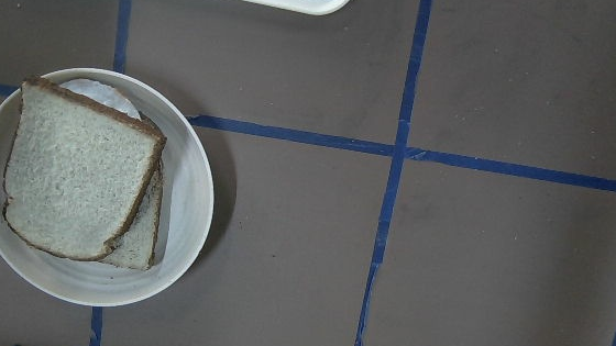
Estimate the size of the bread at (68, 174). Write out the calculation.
True span ≈ 10.4 cm
Edges: (11, 151), (138, 204)
Span in the image = √((138 - 11)² + (204 - 151)²) = 138 px
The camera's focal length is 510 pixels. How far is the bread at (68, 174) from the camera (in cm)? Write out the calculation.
Distance from the camera = focal length × true span / span in the image = 510 × 10.4 / 138 = 38.4 cm
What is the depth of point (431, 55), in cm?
42.4
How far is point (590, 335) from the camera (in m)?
0.474
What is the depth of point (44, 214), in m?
0.418
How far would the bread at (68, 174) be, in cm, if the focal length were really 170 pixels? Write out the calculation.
Distance from the camera = focal length × true span / span in the image = 170 × 10.4 / 138 = 12.8 cm
